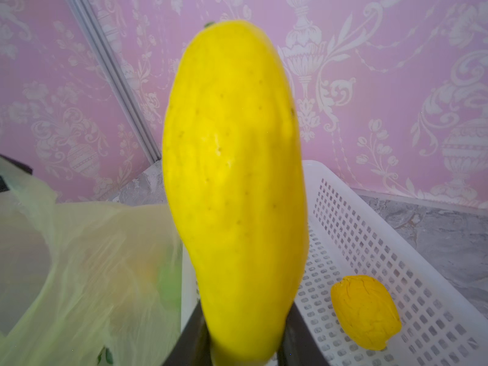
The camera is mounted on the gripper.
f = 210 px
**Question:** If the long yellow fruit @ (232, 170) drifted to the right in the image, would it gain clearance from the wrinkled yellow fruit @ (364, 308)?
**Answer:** No

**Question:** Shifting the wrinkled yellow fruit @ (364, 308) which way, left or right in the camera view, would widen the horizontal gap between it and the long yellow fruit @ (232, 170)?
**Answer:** Right

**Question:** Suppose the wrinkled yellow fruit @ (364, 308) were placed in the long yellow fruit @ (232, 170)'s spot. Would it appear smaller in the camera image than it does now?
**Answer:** No

